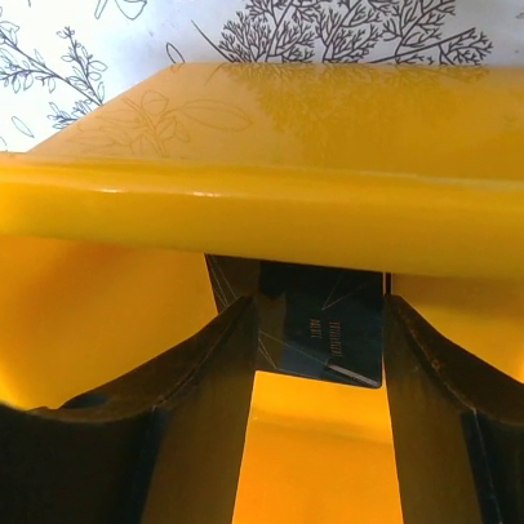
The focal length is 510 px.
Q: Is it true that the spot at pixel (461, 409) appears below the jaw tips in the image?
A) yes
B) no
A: A
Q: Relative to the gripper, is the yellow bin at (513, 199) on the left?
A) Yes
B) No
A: B
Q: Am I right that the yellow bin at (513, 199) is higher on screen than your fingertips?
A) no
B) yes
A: B
